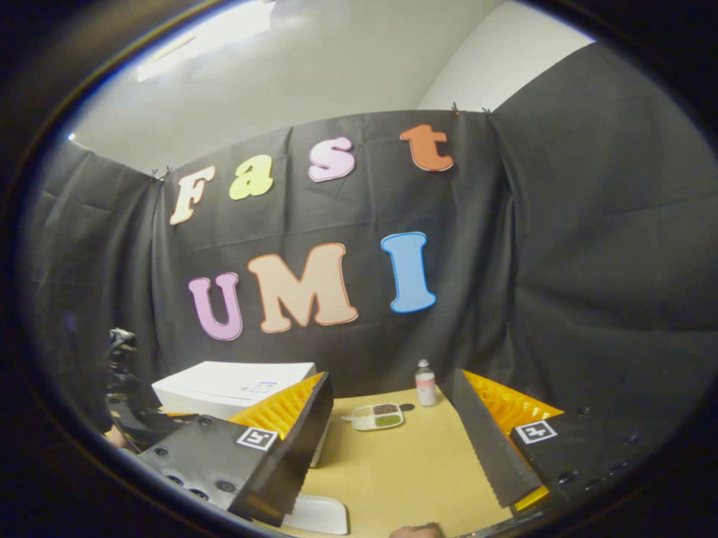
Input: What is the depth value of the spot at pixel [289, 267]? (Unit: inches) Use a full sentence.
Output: The z-distance from the camera to the spot at pixel [289, 267] is 33.5 inches.
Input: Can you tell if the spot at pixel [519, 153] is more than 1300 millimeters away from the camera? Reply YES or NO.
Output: NO
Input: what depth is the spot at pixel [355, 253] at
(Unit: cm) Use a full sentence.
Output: From where the picture was taken, the spot at pixel [355, 253] is about 84.2 centimeters away.
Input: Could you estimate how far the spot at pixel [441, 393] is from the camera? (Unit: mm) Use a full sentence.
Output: In camera coordinates, the spot at pixel [441, 393] has a depth of 708 millimeters.
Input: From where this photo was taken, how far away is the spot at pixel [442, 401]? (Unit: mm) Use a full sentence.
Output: From the lens, the spot at pixel [442, 401] is about 640 millimeters away.
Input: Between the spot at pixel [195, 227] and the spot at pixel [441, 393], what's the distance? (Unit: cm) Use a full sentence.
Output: distance from the spot at pixel [195, 227] to the spot at pixel [441, 393] is roughly 129.7 centimeters
